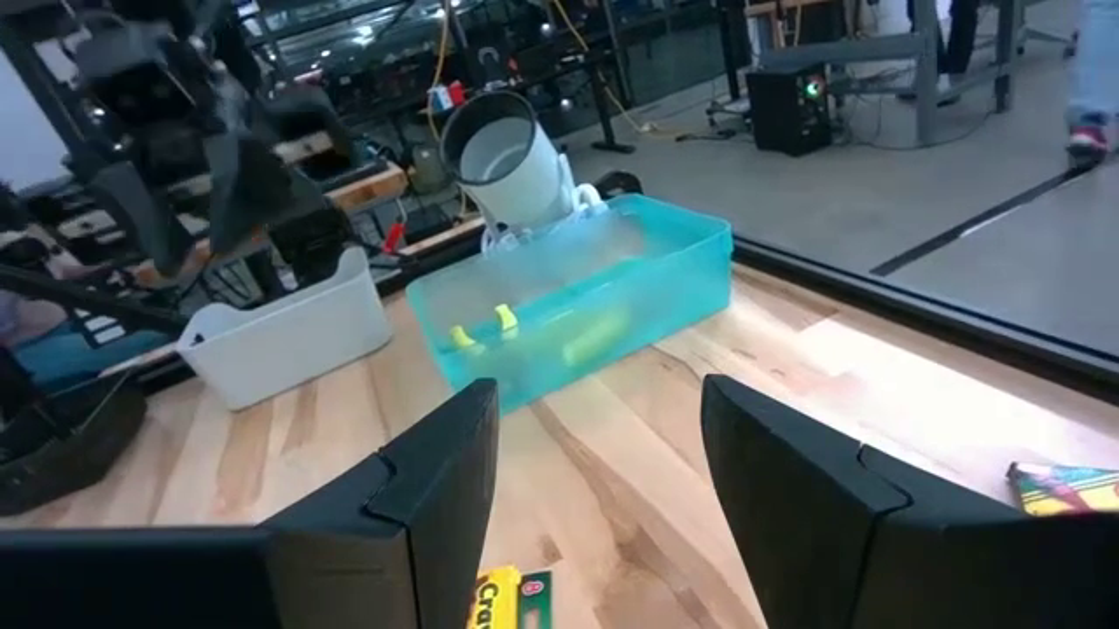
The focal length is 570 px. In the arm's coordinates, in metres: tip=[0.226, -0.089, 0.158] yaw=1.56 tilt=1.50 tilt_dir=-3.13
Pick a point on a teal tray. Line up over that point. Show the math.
Teal tray: at (502, 308)
Where the gripper would land: below the image
Error right in the image ~ -0.110 m
Error up in the image ~ 0.404 m
Image right, in the arm's axes = (cos(yaw), sin(yaw)) = (cos(1.56), sin(1.56)) = (0.011, 1.000)
Image up, in the arm's axes = (-sin(yaw), cos(yaw)) = (-1.000, 0.011)
Move = error right * image right + error up * image up = -0.110 * (0.011, 1.000) + 0.404 * (-1.000, 0.011) = (-0.405, -0.106) m
Target = tip + move = (0.226, -0.089) + (-0.405, -0.106) = (-0.179, -0.195) m
Length of the move = sqrt((-0.405)**2 + (-0.106)**2) = 0.419 m
Lined up before the move (within 0.02 m)? 0.419 >= 0.02, so no
